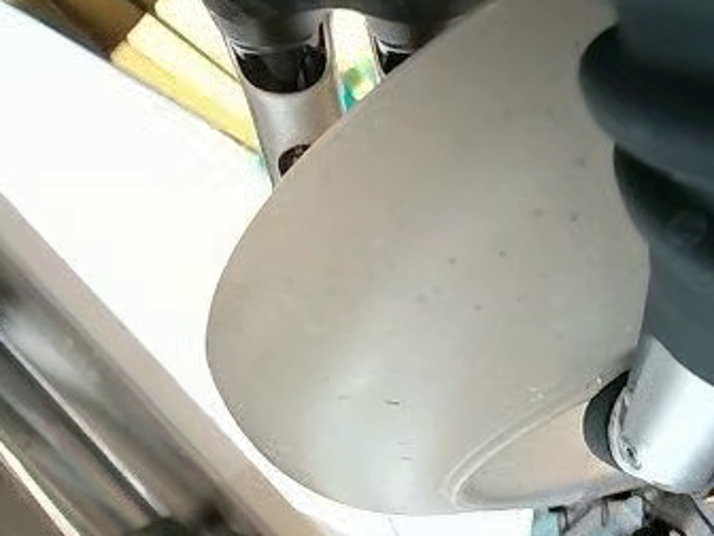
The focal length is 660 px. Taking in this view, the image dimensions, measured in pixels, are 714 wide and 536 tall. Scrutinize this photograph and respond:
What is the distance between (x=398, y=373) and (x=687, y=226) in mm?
54

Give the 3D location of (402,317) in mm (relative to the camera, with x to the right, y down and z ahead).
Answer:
(7, 8, 101)

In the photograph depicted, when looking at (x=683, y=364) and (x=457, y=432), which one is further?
(x=457, y=432)

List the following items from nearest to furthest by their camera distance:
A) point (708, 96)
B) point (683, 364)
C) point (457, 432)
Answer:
point (708, 96) → point (683, 364) → point (457, 432)

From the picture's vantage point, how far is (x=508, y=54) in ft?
0.26

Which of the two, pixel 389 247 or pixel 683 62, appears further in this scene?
pixel 389 247

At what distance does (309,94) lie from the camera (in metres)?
0.13

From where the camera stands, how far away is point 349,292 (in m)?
0.10

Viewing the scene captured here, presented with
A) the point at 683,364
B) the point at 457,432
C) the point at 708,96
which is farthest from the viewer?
the point at 457,432

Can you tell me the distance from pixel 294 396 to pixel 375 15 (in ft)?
0.20

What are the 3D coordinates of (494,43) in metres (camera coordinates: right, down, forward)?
(0.016, -0.026, 0.078)

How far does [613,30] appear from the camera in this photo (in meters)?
0.06

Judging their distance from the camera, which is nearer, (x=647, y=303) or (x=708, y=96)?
(x=708, y=96)

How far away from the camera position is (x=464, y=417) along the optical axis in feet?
0.37

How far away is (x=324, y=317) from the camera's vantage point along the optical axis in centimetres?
10.6

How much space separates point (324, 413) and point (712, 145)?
8.1 centimetres

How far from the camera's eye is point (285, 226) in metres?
0.10

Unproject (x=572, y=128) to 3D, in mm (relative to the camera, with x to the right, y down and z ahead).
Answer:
(27, -17, 81)

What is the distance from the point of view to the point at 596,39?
0.07m

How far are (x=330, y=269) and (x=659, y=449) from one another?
59 mm

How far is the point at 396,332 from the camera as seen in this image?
10.3cm
